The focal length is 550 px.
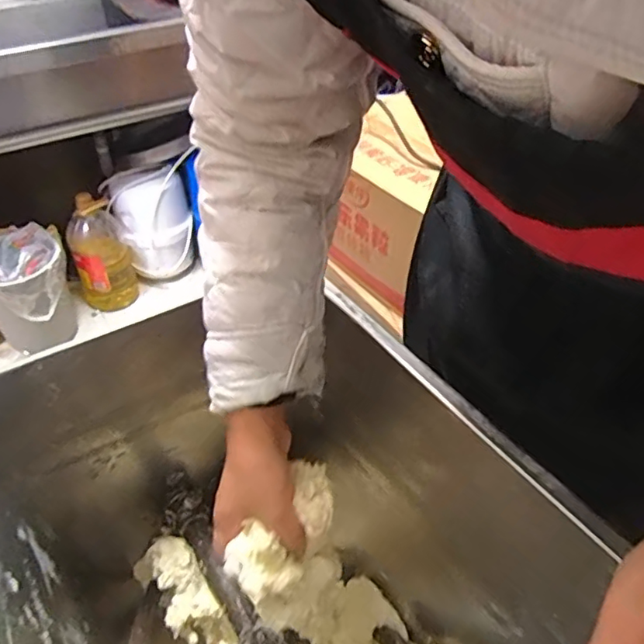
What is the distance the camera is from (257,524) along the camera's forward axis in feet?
1.314

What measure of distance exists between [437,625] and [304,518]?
0.756 ft

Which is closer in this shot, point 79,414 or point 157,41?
point 79,414

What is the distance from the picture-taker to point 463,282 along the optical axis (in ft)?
1.811

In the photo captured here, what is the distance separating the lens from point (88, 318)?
5.591ft

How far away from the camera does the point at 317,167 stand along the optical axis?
36.4 centimetres

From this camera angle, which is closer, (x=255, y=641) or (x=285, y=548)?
(x=285, y=548)

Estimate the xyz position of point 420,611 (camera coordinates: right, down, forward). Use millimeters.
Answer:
(97, 287, 537)

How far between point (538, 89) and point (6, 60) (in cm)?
130.7

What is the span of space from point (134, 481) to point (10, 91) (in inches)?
43.56

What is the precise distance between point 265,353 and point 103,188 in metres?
1.494

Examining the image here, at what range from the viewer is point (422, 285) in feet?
1.998

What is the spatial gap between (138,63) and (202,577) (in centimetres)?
133.0

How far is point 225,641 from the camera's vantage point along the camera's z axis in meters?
0.570

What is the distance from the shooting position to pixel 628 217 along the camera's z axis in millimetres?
190

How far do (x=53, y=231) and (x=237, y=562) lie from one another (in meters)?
1.440

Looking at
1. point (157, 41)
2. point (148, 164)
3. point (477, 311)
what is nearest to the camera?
point (477, 311)

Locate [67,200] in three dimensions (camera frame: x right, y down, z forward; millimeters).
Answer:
(-870, -413, 1840)

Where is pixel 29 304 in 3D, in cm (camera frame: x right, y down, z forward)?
(-76.4, -4.5, 138.5)

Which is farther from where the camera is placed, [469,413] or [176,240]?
[176,240]

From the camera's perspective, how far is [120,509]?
592 millimetres

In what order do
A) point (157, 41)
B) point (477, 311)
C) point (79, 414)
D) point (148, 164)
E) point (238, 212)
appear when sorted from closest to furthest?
point (238, 212) < point (79, 414) < point (477, 311) < point (157, 41) < point (148, 164)

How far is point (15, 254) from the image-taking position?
1.434m
